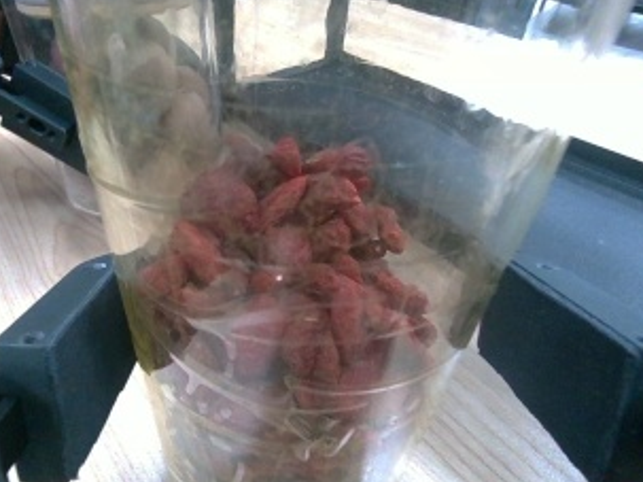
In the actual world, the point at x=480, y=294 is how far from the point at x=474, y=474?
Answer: About 0.064 meters.
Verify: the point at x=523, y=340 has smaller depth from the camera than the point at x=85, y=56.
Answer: No.
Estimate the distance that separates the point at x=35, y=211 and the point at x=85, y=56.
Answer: About 0.158 meters.
